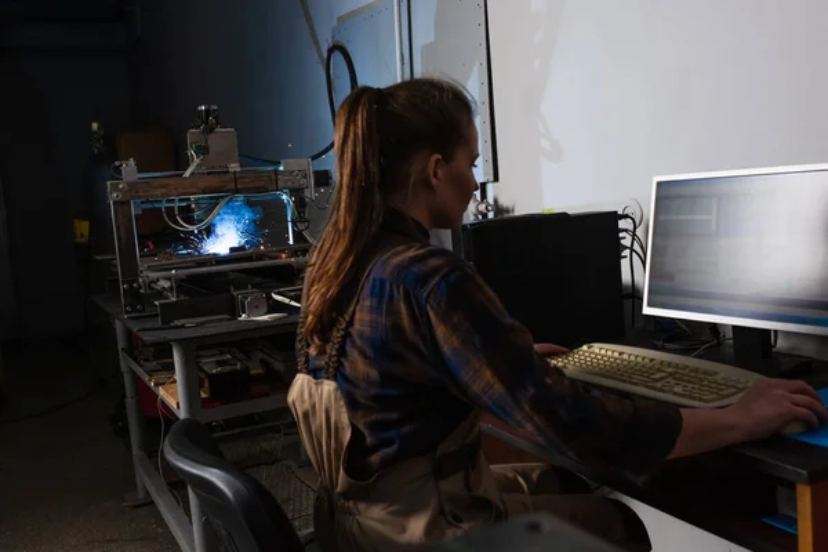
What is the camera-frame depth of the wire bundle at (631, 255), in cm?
201.6
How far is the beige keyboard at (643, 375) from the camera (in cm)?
140.8
